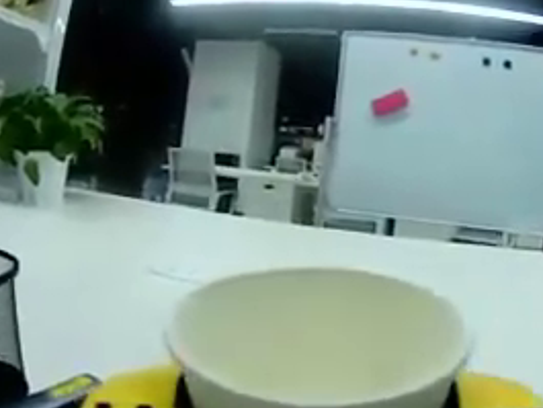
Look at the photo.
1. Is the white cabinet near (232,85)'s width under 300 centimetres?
Yes.
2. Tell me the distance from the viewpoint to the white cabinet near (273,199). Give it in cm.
It's about 331.5 centimetres away.
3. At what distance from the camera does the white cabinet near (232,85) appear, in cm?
Around 609.1 centimetres.
